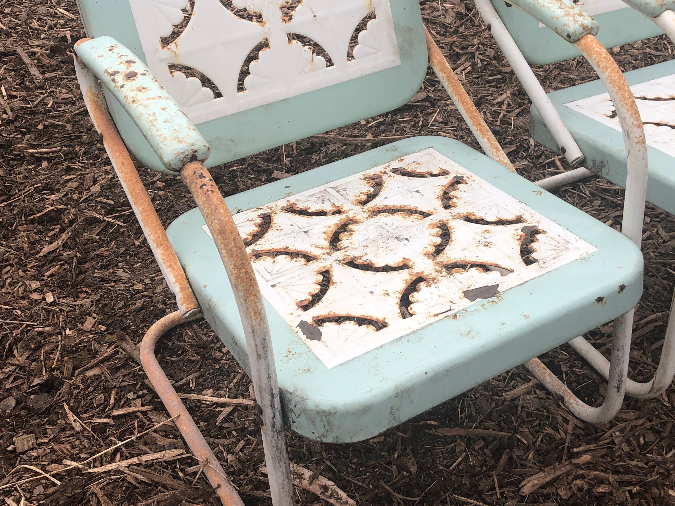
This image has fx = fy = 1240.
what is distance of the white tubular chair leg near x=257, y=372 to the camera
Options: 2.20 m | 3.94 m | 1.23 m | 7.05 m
1.23 m
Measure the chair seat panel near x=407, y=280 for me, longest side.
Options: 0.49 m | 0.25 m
0.49 m
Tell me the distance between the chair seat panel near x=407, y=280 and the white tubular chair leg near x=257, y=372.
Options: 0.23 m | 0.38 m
0.23 m
